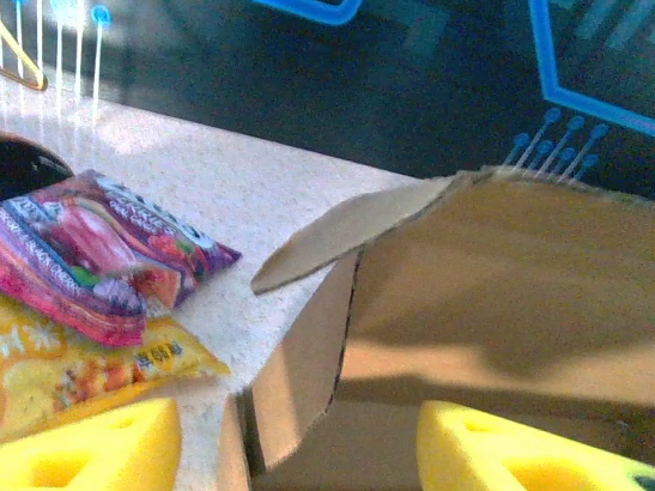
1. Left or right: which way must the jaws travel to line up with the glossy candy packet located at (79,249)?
left
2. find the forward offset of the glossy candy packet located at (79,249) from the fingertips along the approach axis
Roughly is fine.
16cm
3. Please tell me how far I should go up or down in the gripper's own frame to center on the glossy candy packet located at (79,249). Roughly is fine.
down 4cm
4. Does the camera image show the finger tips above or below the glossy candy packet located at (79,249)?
below
